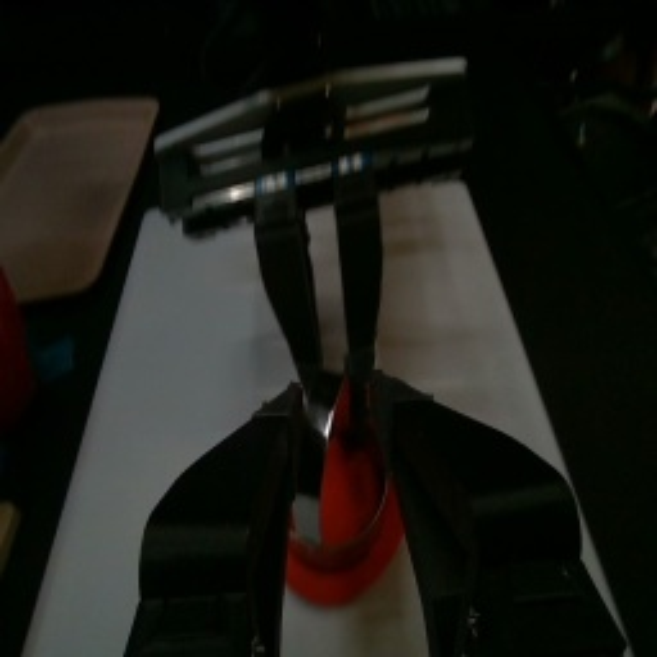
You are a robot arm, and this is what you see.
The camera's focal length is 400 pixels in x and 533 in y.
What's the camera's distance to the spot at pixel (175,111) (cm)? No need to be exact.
41 centimetres
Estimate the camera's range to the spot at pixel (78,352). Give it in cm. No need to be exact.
26 centimetres
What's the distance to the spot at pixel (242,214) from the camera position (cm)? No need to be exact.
18 centimetres
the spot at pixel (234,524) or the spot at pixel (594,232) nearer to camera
The spot at pixel (234,524)
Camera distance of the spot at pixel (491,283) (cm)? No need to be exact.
27 centimetres
